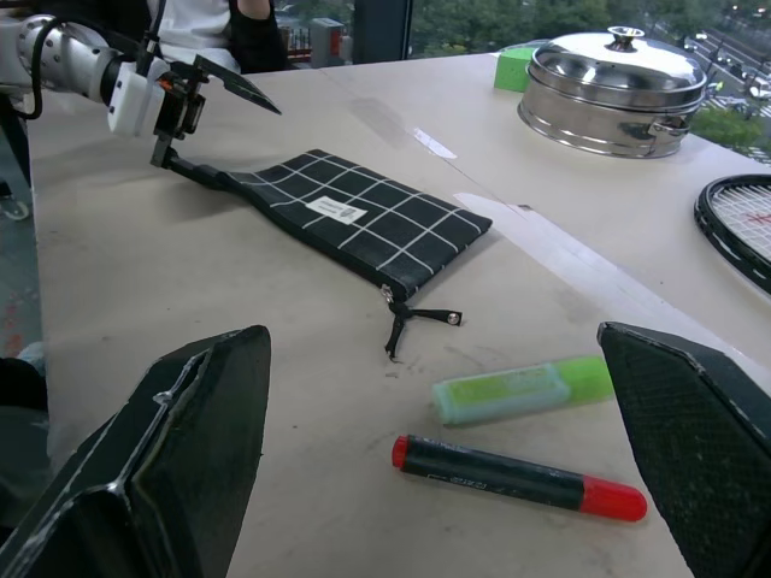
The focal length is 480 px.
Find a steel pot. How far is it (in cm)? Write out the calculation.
Position in the image: (614, 78)
Edge pixels: (526, 73), (698, 107)
Size in pixels = √((698 − 526)² + (107 − 73)²) = 175 px
Actual size ≈ 19.8 cm
Depth = focal length × actual size ÷ size in pixels = 480 × 19.8 ÷ 175 = 54.3 cm
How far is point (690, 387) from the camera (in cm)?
7.1
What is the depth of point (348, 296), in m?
0.322
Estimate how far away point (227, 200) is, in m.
0.407
